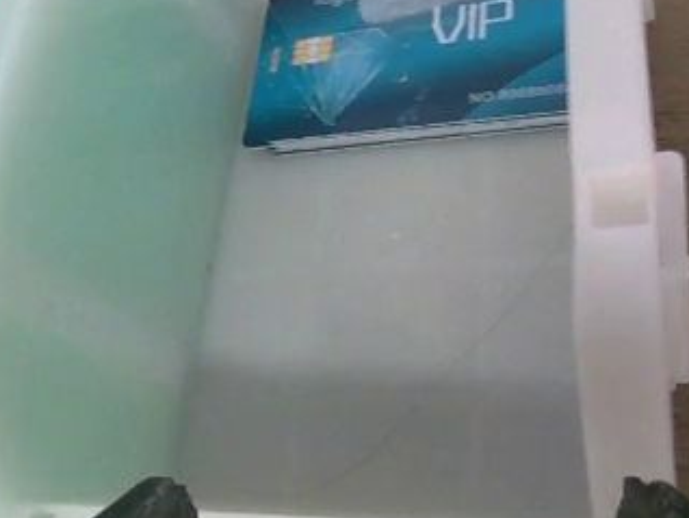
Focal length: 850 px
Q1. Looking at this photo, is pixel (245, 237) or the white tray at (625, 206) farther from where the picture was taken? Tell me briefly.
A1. The farther one is pixel (245, 237).

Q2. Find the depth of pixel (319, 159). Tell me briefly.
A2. It's about 21.9 centimetres away.

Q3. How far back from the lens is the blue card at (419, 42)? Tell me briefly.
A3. The camera is 21.2 centimetres from the blue card at (419, 42).

